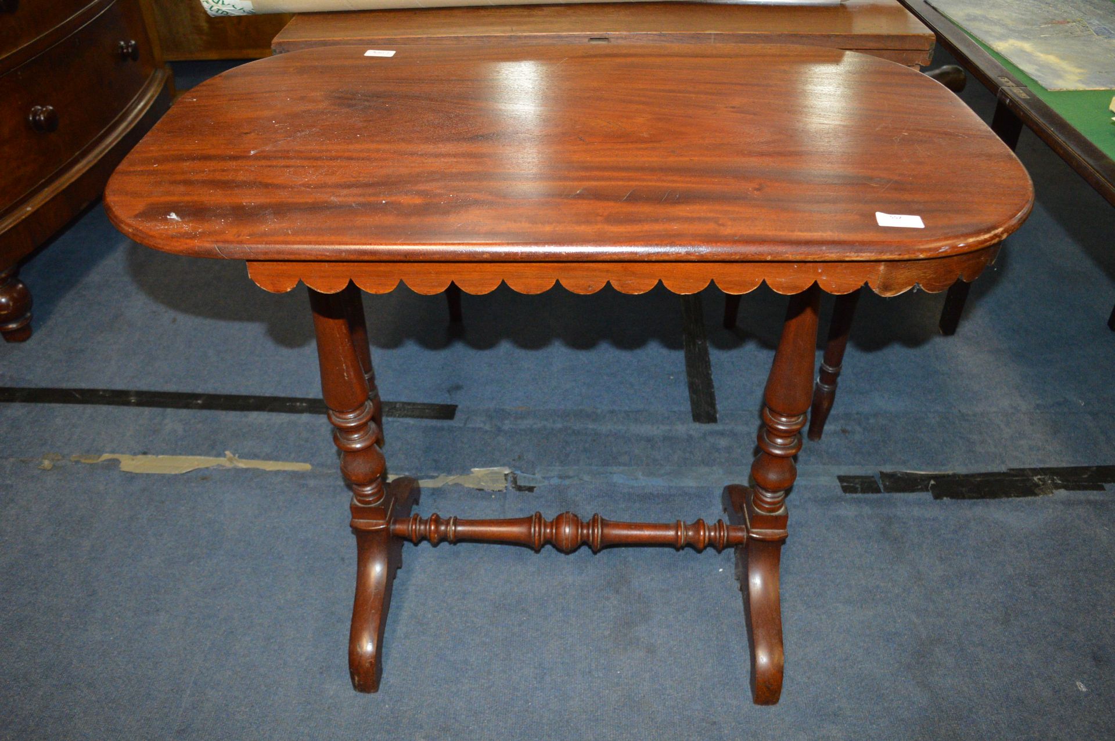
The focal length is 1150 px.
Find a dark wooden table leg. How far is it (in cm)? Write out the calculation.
Pixel: (774, 492)
Opposite edges: (754, 700), (797, 295)
Size in pixels = √((797 - 754)² + (700 - 295)²) = 407 px
Physical size ≈ 48.0 cm
Depth = focal length × physical size / size in pixels = 1150 × 48.0 / 407 = 135.6 cm
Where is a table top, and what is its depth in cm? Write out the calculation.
Pixel: (567, 158)
Opposite edges: (111, 179), (1015, 158)
Size in pixels = √((1015 - 111)² + (179 - 158)²) = 904 px
Physical size ≈ 93.7 cm
Depth = focal length × physical size / size in pixels = 1150 × 93.7 / 904 = 119.2 cm
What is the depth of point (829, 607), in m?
1.46
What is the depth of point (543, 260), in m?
1.07
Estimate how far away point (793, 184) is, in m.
1.14
